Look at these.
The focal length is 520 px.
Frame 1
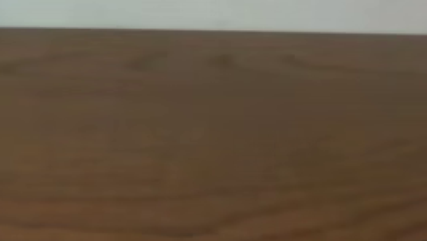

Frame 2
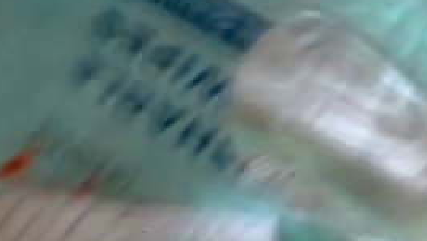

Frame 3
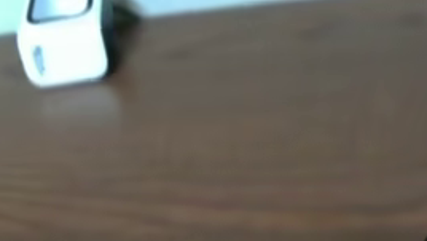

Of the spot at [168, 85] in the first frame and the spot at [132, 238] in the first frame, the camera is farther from the spot at [168, 85] in the first frame.
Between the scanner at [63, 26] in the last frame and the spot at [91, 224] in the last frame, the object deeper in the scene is the scanner at [63, 26] in the last frame.
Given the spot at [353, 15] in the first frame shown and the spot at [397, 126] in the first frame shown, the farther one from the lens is the spot at [353, 15] in the first frame shown.
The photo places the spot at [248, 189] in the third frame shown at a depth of 36.0 centimetres.
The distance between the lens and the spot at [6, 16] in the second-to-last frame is 6.2 centimetres.
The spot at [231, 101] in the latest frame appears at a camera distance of 44.9 centimetres.
